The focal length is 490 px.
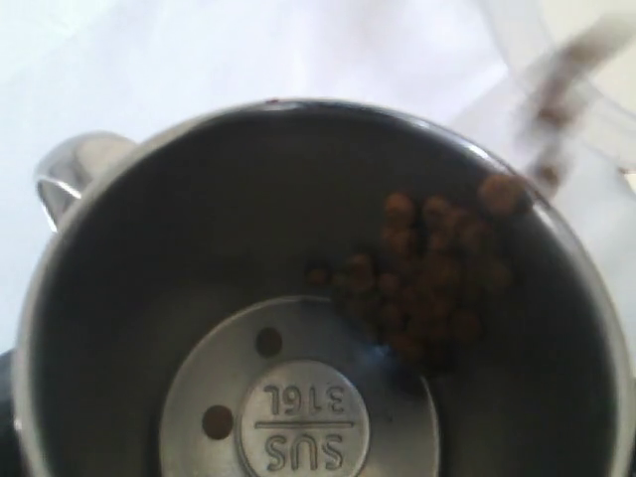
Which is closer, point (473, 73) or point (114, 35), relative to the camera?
point (114, 35)

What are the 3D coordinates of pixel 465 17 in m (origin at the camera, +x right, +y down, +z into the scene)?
(0.107, -0.142, 0.353)

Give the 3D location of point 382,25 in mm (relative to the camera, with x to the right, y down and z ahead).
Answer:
(46, -133, 343)

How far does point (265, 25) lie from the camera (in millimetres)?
329

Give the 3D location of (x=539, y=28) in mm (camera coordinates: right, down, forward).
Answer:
(165, -139, 365)

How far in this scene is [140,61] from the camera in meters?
0.319

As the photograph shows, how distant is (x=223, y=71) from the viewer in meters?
0.329

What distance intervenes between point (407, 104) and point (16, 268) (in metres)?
0.289

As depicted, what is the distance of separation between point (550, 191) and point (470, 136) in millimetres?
82

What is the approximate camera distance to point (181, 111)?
1.077 ft

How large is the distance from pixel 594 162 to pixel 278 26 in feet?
0.882

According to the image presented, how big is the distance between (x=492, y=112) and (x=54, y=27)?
11.96 inches

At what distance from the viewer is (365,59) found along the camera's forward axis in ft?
1.131

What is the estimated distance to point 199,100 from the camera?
1.080 ft

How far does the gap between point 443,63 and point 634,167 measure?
0.187 metres

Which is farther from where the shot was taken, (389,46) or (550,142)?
(550,142)

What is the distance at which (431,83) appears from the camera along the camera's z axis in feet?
1.170

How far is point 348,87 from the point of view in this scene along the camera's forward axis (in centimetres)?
34.6

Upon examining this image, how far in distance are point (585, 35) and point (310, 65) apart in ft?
0.618

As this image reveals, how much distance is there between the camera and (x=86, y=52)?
312 mm

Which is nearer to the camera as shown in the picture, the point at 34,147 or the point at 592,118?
the point at 34,147

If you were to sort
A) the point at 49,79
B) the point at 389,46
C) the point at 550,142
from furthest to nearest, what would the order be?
the point at 550,142 > the point at 389,46 > the point at 49,79

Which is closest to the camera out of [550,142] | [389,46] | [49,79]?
[49,79]
